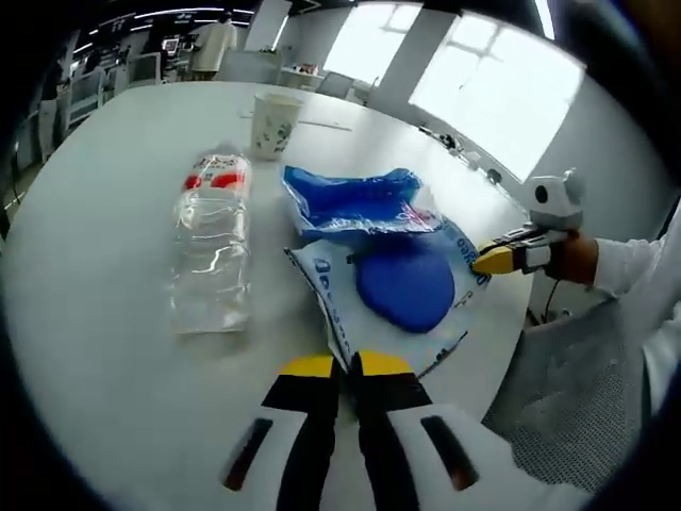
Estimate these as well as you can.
Looking at this photo, would you say point x=262, y=155 is nearer to the camera than the printed bag near x=396, y=293?
No.

distance point x=450, y=231 and the printed bag near x=396, y=293
I need it in meters. Round it. Leave out the unit.
0.13

As seen in the photo, which lies farther from the camera: point x=454, y=226 or point x=356, y=218?
point x=454, y=226

Say which is nearer to the lens: point x=450, y=231 or point x=356, y=181.
point x=356, y=181

Please tell me the depth of point x=360, y=100 as seen from the camera. I need it in meters. Round it. Leave out the unit.
2.64

Estimate the distance between the camera and point x=476, y=128. I need it in meters. Round it. Leave out the unit.
1.88

